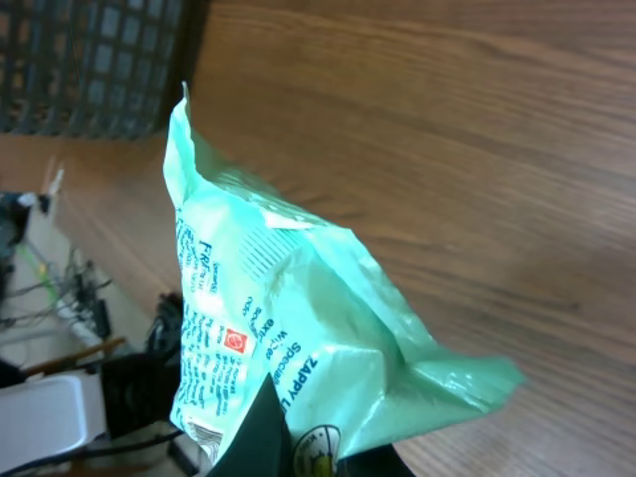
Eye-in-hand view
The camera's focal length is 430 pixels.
The camera is separated from the surface at [579, 419] by 0.288 meters.
Depth-wise, the surface at [229, 146] exceeds the surface at [253, 296] by 0.421 meters.
Of the surface at [285, 333] and the surface at [326, 89], the one nearer the lens is the surface at [285, 333].
A string stretched from the surface at [253, 296] to the surface at [326, 89] would measure 0.369 meters.
